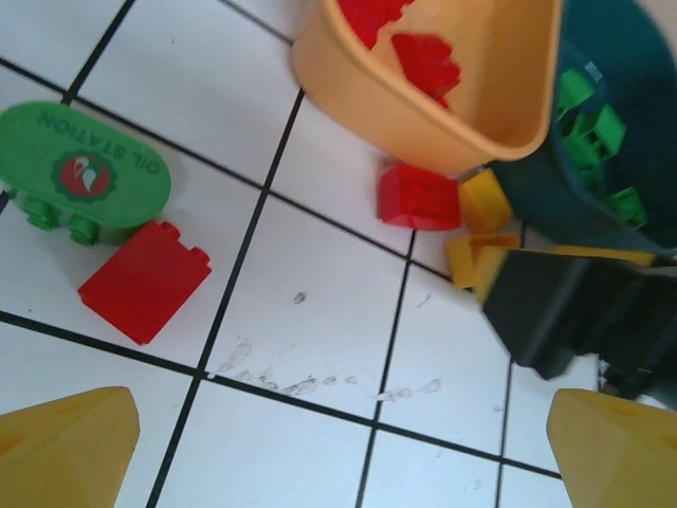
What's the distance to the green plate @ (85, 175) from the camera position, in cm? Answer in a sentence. The range from the camera to the green plate @ (85, 175) is 15.8 cm.
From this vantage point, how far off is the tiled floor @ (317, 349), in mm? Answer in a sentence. The tiled floor @ (317, 349) has a depth from the camera of 222 mm.
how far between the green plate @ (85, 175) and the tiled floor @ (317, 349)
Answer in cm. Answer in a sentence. The Euclidean distance from the green plate @ (85, 175) to the tiled floor @ (317, 349) measures 13.4 cm.
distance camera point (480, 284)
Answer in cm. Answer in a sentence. Point (480, 284) lies at roughly 22.9 cm from the camera.
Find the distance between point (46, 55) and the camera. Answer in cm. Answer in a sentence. The range from the camera to point (46, 55) is 18.9 cm.
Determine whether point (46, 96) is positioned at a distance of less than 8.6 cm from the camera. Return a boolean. false
